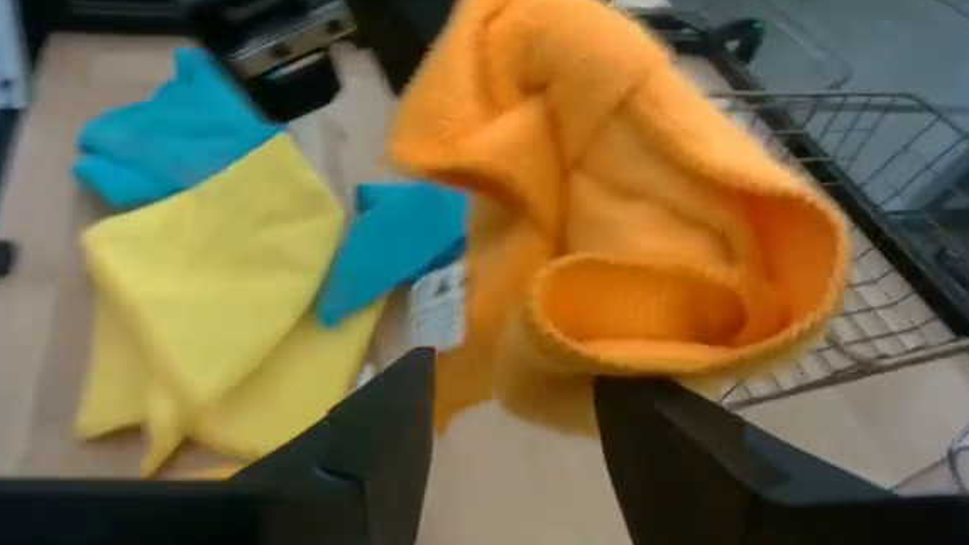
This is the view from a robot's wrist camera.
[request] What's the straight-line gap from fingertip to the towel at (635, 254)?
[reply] Right now, the towel at (635, 254) is 3 cm from the gripper tips.
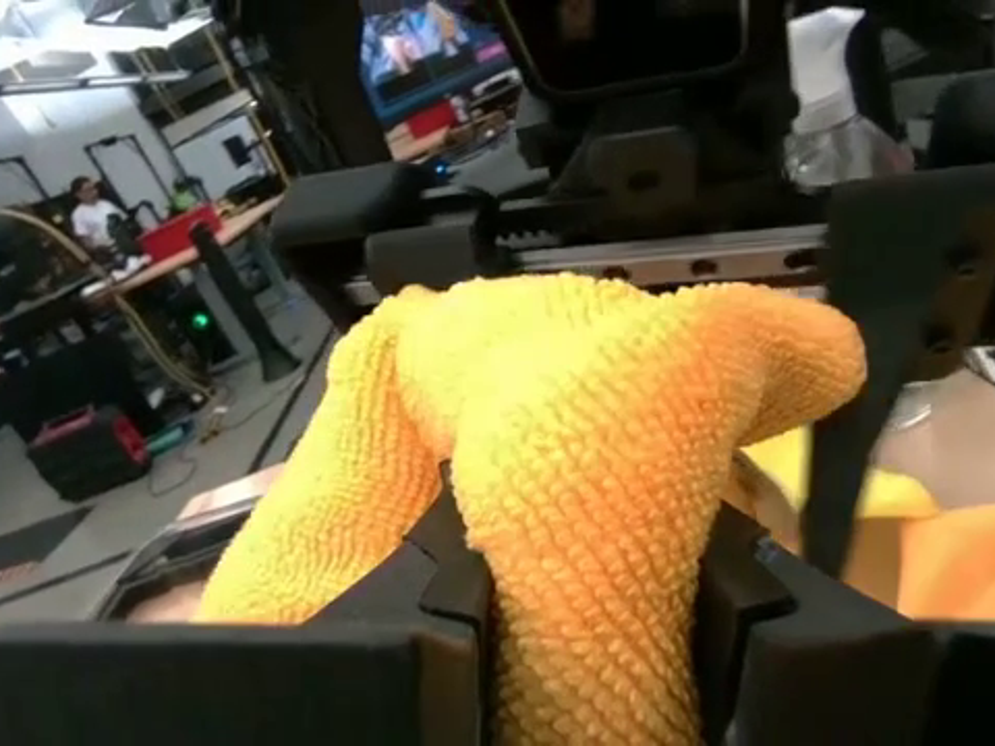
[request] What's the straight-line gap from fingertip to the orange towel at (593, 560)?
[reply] Right now, the orange towel at (593, 560) is 3 cm from the gripper tips.
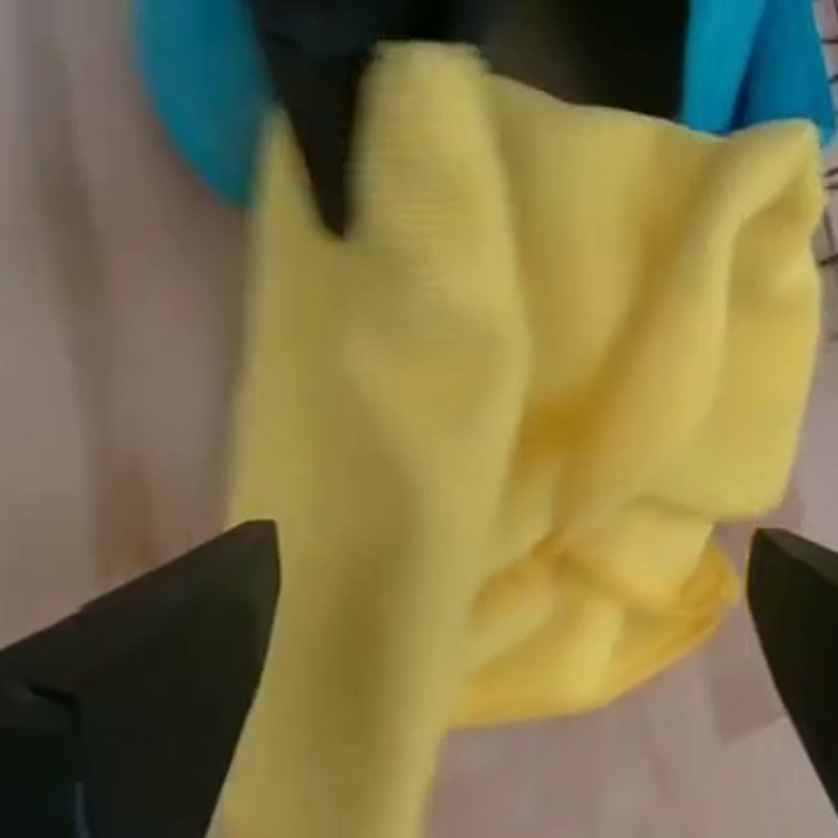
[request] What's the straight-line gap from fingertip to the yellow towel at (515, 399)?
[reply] Right now, the yellow towel at (515, 399) is 3 cm from the gripper tips.
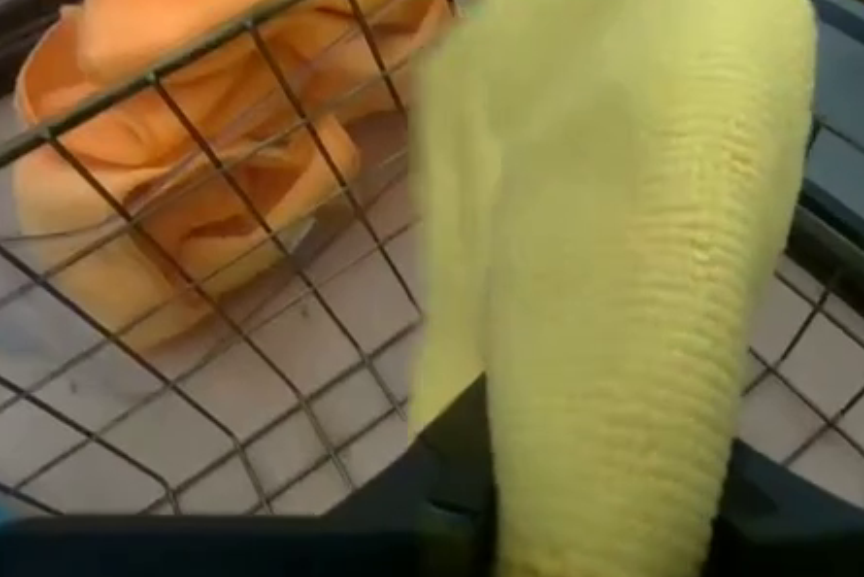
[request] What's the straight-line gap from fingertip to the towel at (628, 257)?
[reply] Right now, the towel at (628, 257) is 4 cm from the gripper tips.
